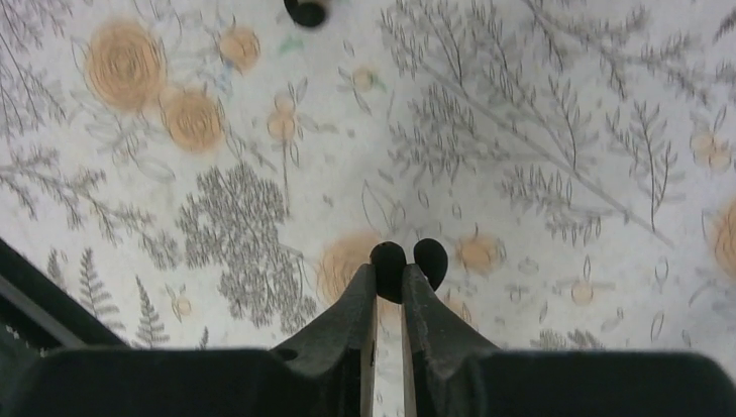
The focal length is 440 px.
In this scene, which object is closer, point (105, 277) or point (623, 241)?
point (623, 241)

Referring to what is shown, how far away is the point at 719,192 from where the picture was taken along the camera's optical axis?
0.17 m

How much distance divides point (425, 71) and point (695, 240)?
0.13m

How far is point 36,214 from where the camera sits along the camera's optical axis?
0.749 feet

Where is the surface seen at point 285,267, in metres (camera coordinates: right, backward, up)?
(-0.039, -0.207, -0.028)

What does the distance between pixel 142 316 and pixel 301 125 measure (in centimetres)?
12.8

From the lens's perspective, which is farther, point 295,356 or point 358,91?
point 358,91

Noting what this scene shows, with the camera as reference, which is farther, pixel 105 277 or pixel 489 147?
pixel 105 277

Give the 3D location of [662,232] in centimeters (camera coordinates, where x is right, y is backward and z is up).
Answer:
(12.3, -17.4, -1.0)

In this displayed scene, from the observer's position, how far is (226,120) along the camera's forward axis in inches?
8.00

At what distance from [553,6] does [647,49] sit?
0.04 meters

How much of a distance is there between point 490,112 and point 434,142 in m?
0.03

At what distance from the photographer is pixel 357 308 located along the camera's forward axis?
100 millimetres

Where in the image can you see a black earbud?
(388, 268)

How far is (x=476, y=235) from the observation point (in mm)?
189

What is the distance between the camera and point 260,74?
198mm

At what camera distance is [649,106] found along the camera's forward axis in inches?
6.68

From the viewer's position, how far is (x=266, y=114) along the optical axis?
0.20m
